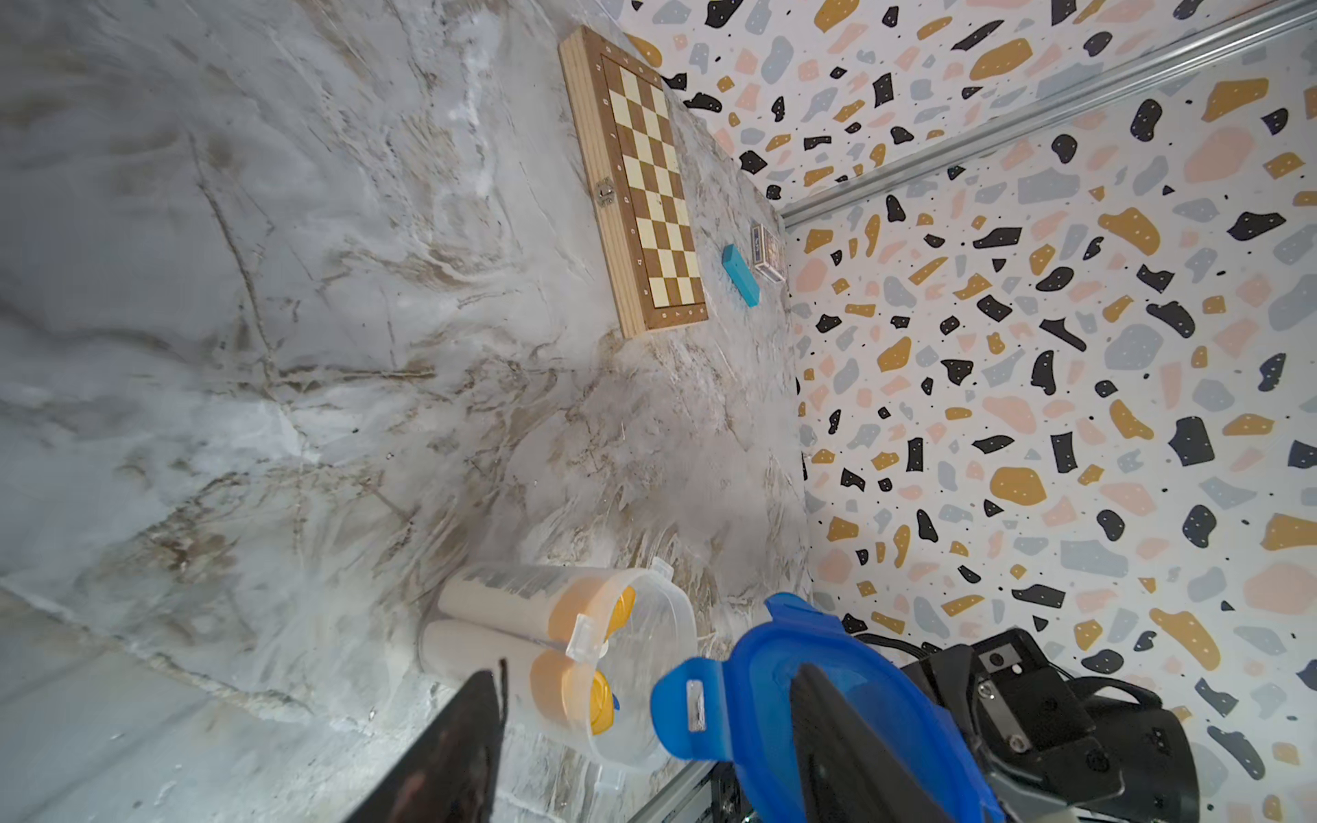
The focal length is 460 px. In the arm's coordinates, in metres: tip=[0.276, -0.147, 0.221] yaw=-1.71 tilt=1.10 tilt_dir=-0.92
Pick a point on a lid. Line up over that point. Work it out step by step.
Lid: at (720, 707)
Spot straight below the gripper: (289, 608)
Gap right in the picture ≈ 0.057 m
Gap up in the picture ≈ -0.020 m
Picture right, in the arm's axes = (cos(yaw), sin(yaw)) = (cos(-1.71), sin(-1.71)) = (-0.139, -0.990)
Picture up, in the arm's axes = (-sin(yaw), cos(yaw)) = (0.990, -0.139)
Move = gap right × picture right + gap up × picture up = 0.057 × (-0.139, -0.990) + (-0.020) × (0.990, -0.139) = (-0.028, -0.054) m
Goal = tip + move = (0.276, -0.147) + (-0.028, -0.054) = (0.248, -0.201) m
Distance to move = √((-0.028)² + (-0.054)²) = 0.061 m
Lined up before the move (within 0.02 m)? 0.061 ≥ 0.02, so no
